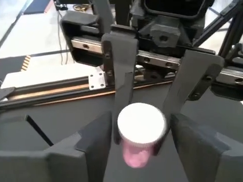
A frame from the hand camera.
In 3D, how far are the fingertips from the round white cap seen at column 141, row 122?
The gap is 0.016 meters.
